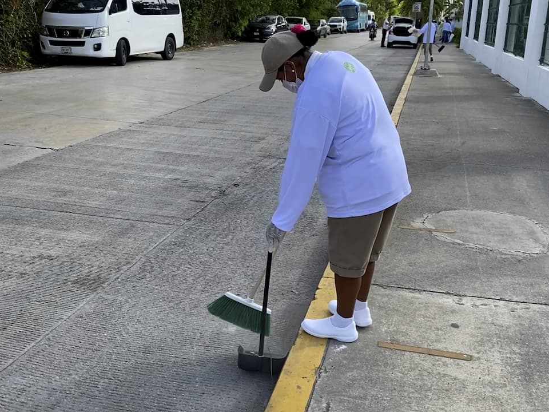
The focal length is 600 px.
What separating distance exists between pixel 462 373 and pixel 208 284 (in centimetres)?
179

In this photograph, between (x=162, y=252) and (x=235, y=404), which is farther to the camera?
(x=162, y=252)

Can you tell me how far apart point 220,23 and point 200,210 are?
2810cm

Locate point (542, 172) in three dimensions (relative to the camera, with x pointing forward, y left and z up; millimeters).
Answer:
(6679, -3018, 377)

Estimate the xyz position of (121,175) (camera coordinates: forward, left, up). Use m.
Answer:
(6.39, 1.61, 0.32)

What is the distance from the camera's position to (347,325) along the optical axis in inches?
125

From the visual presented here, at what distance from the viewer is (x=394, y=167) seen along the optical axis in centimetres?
283

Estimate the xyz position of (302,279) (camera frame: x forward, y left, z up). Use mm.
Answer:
(4214, -199, -515)

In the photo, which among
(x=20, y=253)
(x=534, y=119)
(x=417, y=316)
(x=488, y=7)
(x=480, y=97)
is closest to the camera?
(x=417, y=316)

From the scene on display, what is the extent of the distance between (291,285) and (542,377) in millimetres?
1737

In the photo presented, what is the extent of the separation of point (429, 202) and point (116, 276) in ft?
9.81

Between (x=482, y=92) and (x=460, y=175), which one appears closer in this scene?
(x=460, y=175)

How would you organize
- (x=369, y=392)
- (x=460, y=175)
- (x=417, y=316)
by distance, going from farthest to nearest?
(x=460, y=175)
(x=417, y=316)
(x=369, y=392)

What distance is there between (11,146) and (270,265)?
5679 mm

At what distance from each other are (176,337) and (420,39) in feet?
127

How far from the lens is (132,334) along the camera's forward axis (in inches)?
135

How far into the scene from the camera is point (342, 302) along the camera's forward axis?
309 centimetres

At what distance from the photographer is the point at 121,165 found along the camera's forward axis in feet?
22.3

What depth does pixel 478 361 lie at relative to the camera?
9.91 feet

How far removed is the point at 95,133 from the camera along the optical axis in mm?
8310

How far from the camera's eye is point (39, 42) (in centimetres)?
1715

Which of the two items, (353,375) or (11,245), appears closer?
(353,375)

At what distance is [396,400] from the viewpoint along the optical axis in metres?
2.71
